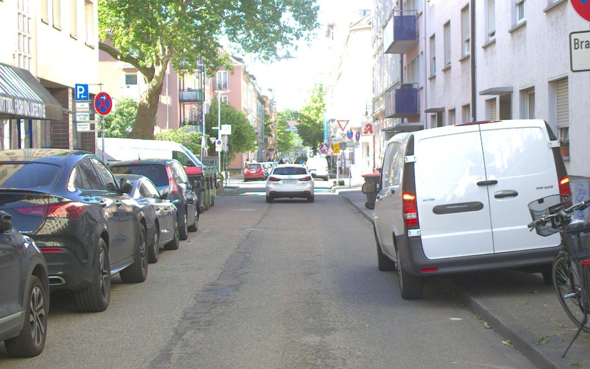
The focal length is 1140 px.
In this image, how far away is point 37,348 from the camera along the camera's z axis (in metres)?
8.93

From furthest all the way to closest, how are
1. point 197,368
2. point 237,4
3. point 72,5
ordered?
1. point 237,4
2. point 72,5
3. point 197,368

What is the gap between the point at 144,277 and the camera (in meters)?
14.6

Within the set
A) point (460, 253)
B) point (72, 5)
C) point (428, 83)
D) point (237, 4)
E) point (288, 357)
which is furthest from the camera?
point (237, 4)

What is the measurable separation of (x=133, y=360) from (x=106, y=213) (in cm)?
273

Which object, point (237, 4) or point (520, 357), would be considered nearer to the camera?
point (520, 357)

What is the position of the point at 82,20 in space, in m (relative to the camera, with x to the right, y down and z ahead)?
(-6.52, -5.00, 35.10)

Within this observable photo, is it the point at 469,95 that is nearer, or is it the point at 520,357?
the point at 520,357

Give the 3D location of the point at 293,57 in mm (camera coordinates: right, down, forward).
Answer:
(-67, -7149, 64631)

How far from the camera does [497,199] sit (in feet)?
39.1

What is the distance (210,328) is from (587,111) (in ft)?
35.1

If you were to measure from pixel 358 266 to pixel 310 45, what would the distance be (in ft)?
166

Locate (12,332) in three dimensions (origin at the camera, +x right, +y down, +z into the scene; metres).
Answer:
(-2.02, 1.05, 8.18)

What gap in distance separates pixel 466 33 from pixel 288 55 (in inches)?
1280

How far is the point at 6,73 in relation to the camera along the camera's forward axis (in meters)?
23.0

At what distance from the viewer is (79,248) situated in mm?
10910

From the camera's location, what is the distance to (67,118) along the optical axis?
27515mm

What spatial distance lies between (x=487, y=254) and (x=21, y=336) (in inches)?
209

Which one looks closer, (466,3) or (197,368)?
(197,368)

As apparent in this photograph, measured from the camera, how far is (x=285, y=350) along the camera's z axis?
9233 millimetres

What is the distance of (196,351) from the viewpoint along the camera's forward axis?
912cm

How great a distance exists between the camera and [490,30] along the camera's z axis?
95.8ft

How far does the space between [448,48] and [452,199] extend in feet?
87.8
